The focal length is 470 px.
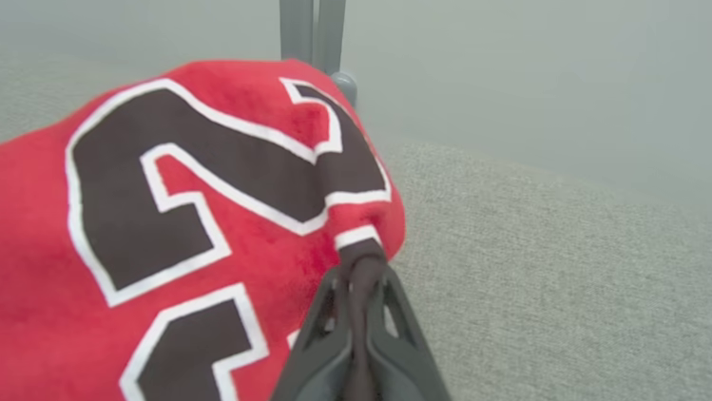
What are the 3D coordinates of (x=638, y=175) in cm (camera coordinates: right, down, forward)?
(34.3, -3.0, 58.0)

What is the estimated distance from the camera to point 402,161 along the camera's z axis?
283 millimetres

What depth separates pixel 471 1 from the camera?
50.3cm

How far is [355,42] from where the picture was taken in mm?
566

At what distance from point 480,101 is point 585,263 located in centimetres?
37.0

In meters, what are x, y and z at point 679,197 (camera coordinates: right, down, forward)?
(0.395, -0.004, 0.581)

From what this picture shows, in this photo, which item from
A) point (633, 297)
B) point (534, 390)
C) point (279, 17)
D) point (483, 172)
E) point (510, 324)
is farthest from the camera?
point (279, 17)

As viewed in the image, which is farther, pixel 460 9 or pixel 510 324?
pixel 460 9

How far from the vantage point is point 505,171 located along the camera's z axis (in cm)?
29.5

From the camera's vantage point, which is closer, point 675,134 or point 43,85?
point 43,85

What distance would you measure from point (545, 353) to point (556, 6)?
41.0cm

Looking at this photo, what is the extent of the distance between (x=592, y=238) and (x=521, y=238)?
4.3cm

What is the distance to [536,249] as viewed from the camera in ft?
0.777

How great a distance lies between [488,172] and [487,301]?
10.8cm

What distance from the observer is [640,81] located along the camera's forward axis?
511 mm

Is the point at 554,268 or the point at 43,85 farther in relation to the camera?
the point at 43,85

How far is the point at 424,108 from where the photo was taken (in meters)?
0.597

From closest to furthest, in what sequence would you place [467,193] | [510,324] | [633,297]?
[510,324]
[633,297]
[467,193]

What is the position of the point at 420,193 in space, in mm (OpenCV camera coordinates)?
(35, -4, 258)

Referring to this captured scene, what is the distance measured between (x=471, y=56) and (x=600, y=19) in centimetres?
12.8

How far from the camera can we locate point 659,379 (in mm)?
190

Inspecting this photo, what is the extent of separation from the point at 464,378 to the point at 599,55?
1.470ft

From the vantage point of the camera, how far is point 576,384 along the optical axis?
18.2 cm
